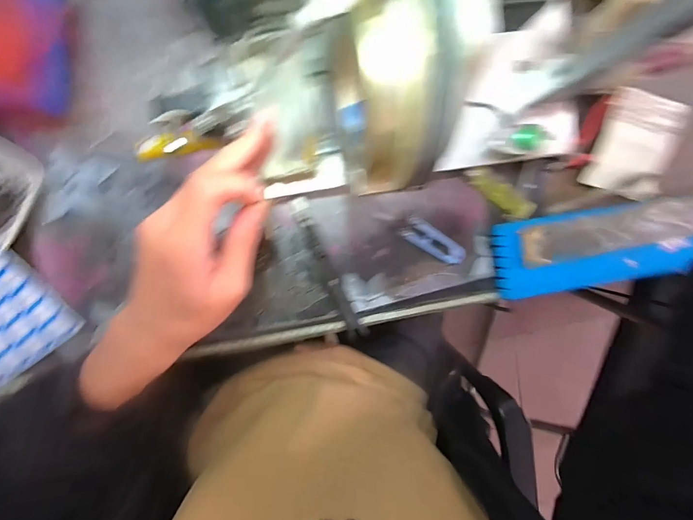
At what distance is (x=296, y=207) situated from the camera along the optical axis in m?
0.36

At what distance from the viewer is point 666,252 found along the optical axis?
41.5 centimetres

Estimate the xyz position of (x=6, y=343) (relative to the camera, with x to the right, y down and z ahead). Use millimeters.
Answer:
(-330, 81, 326)

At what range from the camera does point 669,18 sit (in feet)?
0.78

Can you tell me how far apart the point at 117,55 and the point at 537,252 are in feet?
1.49

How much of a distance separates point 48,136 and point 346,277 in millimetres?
306

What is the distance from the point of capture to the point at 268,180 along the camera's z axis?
1.063ft

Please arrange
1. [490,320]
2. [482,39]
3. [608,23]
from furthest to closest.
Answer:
1. [490,320]
2. [608,23]
3. [482,39]

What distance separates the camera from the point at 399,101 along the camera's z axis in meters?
0.18

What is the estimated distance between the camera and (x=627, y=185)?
41.5 centimetres

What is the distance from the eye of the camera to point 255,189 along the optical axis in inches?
8.25

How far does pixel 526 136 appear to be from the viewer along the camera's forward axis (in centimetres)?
34.5

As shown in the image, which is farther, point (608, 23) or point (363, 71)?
point (608, 23)

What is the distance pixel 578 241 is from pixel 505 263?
0.08 meters

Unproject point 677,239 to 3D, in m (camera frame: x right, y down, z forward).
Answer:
(0.362, -0.022, 0.411)

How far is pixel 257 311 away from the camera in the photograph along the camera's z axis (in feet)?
1.20

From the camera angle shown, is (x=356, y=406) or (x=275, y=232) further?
(x=356, y=406)

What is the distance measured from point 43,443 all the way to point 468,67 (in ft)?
1.23

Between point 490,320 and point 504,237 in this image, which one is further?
point 490,320

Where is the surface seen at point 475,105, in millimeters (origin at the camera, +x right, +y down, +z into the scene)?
(132, -159, 379)

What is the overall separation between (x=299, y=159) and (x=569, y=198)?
29.5cm

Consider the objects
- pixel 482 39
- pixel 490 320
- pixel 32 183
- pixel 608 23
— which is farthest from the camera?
pixel 490 320

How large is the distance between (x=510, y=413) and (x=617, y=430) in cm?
10.9
